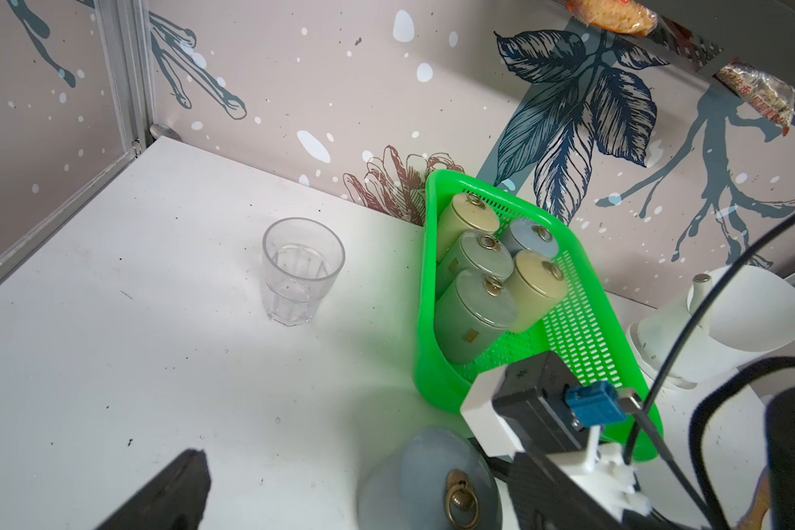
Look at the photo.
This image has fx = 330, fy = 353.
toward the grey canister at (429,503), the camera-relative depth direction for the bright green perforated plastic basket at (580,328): closer
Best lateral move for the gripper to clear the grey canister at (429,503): left.
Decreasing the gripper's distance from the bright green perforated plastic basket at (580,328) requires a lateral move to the right.
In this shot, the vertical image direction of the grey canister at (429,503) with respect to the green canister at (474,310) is down.
